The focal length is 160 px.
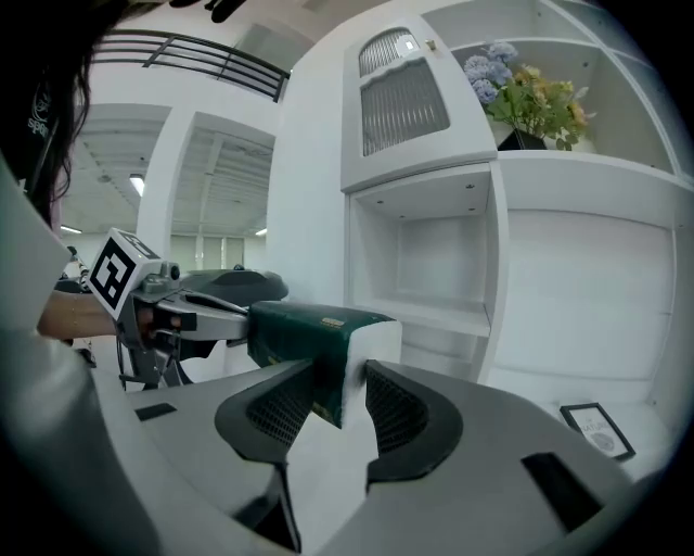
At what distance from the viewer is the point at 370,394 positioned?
9.6 cm

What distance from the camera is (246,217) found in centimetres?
391.7

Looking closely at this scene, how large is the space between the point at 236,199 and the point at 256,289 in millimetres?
3418

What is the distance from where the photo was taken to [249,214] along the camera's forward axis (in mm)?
3720

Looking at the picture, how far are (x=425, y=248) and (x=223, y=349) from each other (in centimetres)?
77.1

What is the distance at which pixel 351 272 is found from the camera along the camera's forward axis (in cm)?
35.4

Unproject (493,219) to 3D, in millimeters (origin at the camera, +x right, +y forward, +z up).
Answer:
(237, 203, 93)

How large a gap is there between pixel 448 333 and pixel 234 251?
284.51 inches

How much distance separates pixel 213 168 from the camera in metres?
1.653

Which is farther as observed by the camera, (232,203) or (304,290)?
(232,203)

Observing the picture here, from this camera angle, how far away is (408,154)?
0.764ft

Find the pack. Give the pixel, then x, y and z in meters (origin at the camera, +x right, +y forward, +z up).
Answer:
(308, 332), at (-0.027, 0.110, -0.038)

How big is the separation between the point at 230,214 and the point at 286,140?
3.581m

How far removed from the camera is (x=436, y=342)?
0.441 metres

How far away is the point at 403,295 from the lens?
0.468 meters

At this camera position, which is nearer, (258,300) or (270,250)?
(258,300)

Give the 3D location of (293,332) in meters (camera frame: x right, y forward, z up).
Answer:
(-0.040, 0.115, -0.041)

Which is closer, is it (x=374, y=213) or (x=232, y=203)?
(x=374, y=213)
